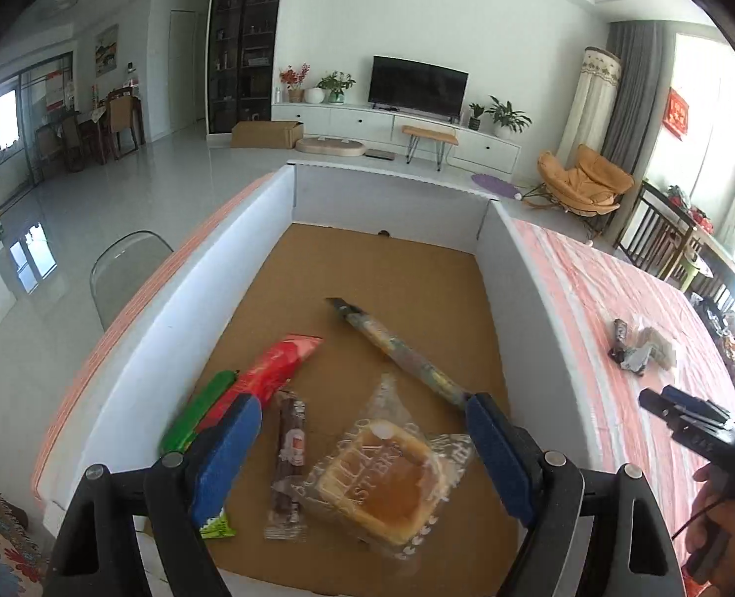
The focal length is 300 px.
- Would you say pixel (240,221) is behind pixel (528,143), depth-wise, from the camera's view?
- no
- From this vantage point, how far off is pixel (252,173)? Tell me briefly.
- The depth is 2.01 m.
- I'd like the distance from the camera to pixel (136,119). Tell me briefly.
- Roughly 2.46 m from the viewpoint.
